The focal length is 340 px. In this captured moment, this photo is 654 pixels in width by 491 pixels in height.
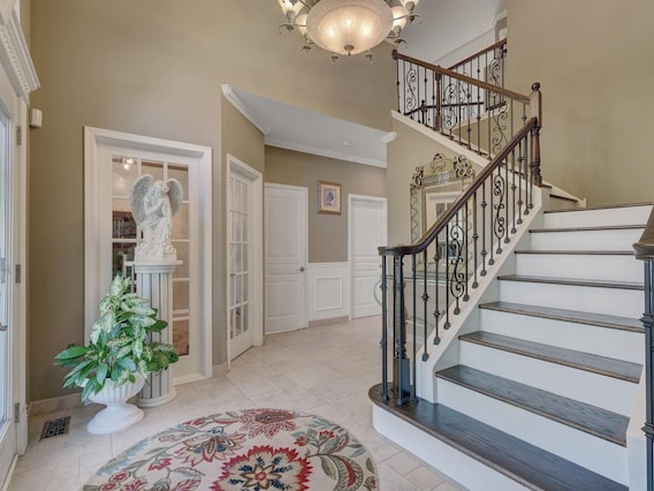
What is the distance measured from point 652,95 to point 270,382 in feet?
14.4

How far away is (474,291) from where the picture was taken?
238cm

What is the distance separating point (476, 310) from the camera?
2.28 metres

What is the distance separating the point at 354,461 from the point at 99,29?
359 centimetres

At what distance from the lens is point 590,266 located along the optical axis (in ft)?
7.18

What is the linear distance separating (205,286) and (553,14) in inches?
189

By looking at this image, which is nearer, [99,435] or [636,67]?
[99,435]

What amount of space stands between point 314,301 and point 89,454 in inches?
135

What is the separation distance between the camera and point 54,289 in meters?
2.54

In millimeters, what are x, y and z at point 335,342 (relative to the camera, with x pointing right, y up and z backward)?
(113, -1239, -4280)

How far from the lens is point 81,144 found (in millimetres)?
2621

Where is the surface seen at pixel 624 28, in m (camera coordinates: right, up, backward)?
(2.91, 2.12, -3.22)

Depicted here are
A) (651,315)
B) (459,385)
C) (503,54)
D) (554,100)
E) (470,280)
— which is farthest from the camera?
(503,54)

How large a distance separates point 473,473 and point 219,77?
11.6 feet

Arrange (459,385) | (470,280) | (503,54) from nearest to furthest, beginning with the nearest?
(459,385) < (470,280) < (503,54)

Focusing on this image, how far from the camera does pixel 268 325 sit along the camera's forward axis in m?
4.75

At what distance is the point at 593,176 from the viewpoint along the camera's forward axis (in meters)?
3.42

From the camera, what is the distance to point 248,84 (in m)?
3.32

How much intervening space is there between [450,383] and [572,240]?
149 cm

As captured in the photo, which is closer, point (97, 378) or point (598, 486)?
point (598, 486)

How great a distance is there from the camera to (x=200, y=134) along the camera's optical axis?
3.09 metres

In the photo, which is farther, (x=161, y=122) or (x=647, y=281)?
(x=161, y=122)

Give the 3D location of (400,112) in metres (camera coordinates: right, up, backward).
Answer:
(0.98, 1.78, -4.47)
